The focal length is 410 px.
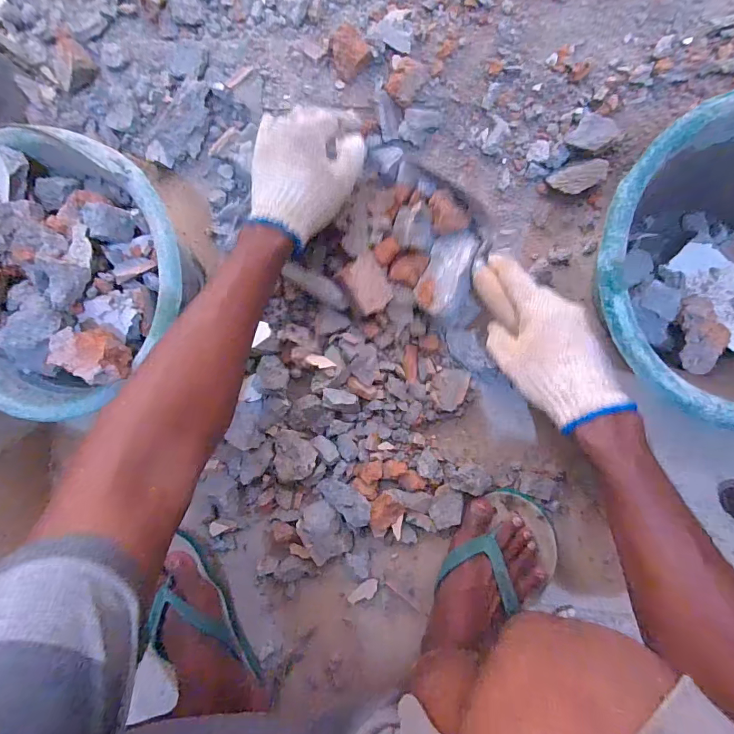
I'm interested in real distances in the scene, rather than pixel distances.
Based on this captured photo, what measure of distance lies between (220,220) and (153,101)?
0.562ft

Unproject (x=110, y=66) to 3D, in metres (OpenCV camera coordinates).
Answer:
(-0.315, -0.370, 0.503)

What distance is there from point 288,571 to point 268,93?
0.60 meters

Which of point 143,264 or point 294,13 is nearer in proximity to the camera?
point 143,264

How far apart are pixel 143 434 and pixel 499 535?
398 millimetres

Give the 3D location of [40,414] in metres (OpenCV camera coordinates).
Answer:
(-0.312, 0.046, 0.391)

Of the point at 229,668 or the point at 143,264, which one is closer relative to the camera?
the point at 143,264

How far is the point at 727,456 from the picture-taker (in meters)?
0.46

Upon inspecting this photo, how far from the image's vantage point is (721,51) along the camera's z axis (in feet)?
1.32

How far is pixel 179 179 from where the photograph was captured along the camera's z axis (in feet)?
1.72

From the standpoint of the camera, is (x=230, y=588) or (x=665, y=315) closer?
(x=665, y=315)

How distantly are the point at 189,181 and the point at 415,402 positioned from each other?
40.2 cm

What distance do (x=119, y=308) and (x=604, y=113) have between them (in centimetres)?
53.0

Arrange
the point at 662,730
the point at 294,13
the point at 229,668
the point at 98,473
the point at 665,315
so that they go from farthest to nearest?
1. the point at 229,668
2. the point at 294,13
3. the point at 665,315
4. the point at 98,473
5. the point at 662,730

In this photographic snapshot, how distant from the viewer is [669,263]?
43.6cm

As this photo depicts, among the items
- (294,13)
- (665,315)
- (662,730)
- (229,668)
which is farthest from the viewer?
(229,668)

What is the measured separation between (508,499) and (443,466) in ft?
0.27

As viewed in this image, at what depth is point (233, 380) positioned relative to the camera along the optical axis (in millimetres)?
343

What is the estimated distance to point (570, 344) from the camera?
0.35 m

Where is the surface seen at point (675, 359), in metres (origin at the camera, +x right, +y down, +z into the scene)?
(0.320, -0.008, 0.425)

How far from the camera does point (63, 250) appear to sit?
1.189 feet

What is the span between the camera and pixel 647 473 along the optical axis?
0.33 m

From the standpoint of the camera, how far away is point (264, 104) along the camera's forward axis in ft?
1.61
